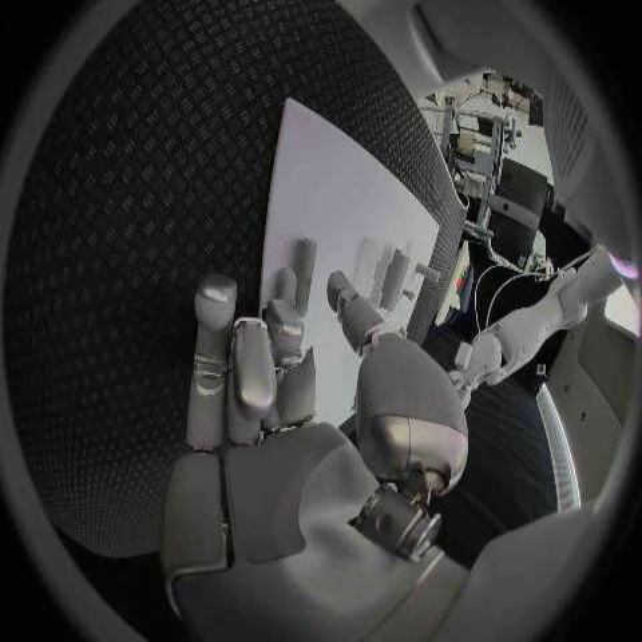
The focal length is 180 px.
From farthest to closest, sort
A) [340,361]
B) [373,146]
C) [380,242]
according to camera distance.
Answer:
[340,361] → [380,242] → [373,146]

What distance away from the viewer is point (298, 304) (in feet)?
0.453

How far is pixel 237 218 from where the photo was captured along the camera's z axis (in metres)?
0.100

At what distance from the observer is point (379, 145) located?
0.458 ft

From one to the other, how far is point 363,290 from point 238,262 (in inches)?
5.70

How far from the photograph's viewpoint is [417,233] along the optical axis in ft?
0.830

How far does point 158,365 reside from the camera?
0.096 meters

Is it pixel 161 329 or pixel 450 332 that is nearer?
pixel 161 329

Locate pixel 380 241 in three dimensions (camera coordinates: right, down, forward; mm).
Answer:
(76, -74, 196)

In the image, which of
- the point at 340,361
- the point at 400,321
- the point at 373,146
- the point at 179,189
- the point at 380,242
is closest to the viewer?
the point at 179,189

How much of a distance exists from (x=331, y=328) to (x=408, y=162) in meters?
0.197

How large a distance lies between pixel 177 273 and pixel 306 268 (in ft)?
0.285

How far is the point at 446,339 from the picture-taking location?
6.052 feet

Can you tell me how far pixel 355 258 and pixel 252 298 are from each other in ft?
0.356

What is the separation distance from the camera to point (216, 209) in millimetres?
89

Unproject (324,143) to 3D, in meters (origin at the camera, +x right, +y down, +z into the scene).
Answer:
(0.006, -0.103, 0.107)

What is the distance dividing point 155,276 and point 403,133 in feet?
0.847

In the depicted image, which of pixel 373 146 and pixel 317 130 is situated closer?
pixel 317 130

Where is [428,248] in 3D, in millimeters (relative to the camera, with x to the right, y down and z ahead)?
(228, -117, 311)

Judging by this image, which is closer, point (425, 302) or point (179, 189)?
point (179, 189)

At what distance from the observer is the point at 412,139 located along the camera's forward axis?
0.165 m

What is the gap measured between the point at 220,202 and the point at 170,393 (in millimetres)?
119

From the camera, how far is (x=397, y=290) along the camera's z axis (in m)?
0.212
